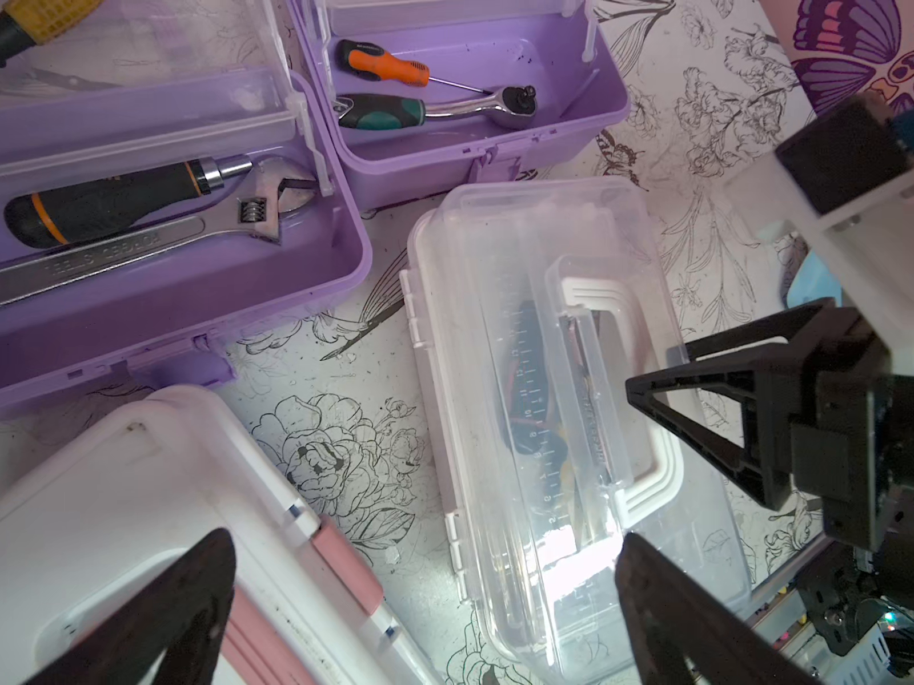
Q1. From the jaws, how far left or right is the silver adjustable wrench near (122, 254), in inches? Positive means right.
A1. -9

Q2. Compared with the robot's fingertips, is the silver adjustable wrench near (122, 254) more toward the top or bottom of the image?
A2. top

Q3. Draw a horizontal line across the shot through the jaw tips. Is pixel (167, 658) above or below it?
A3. below

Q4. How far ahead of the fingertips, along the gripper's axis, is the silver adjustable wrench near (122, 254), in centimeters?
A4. 21

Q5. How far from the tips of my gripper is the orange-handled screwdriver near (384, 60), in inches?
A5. 15

